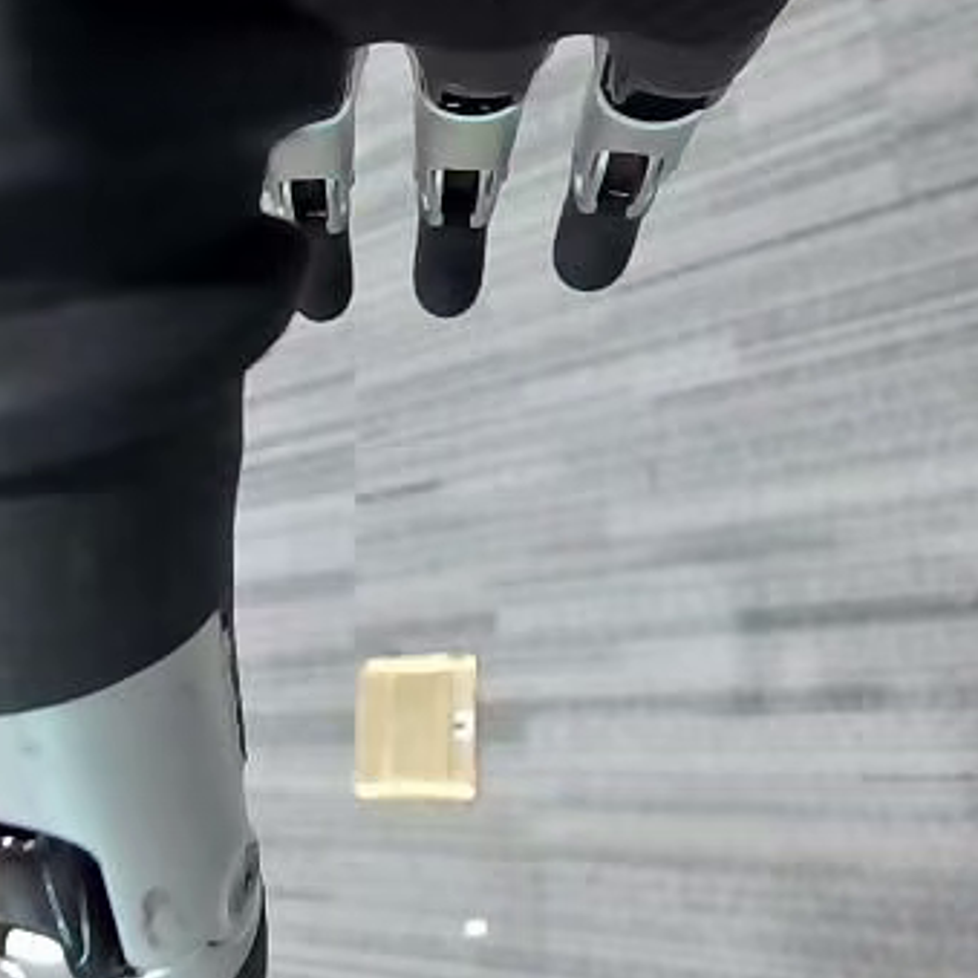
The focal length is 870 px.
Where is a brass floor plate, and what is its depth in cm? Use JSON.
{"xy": [416, 728], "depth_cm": 71.3}
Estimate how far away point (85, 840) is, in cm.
6.9
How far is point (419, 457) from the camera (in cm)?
78.7
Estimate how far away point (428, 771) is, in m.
0.696
